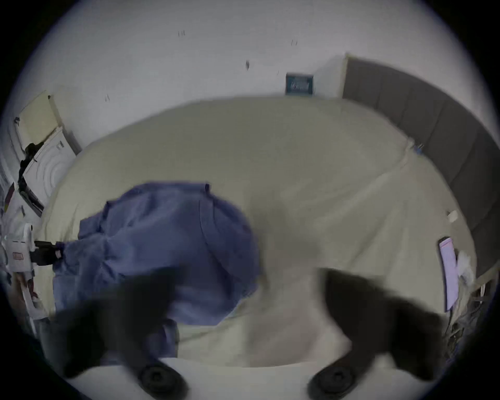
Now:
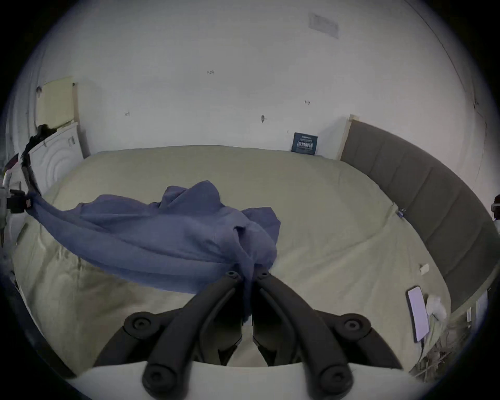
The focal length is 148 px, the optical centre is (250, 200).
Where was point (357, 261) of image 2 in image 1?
[378, 200]
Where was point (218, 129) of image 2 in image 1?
[200, 86]
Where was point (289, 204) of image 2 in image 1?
[283, 138]
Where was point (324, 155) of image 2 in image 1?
[323, 93]
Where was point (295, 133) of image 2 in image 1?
[287, 75]
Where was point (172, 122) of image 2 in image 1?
[152, 91]
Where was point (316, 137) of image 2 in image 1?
[311, 76]
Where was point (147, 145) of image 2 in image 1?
[132, 122]
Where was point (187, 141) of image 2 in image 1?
[171, 106]
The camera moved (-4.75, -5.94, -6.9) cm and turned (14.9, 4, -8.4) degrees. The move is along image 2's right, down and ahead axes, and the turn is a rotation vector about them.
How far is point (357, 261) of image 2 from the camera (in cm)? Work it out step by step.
Same point in image 1: (378, 200)
Lens distortion: too large to triangulate
Depth: about 26.9 cm
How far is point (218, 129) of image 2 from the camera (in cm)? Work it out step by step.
Same point in image 1: (200, 86)
Lens distortion: too large to triangulate
Depth: about 87.1 cm
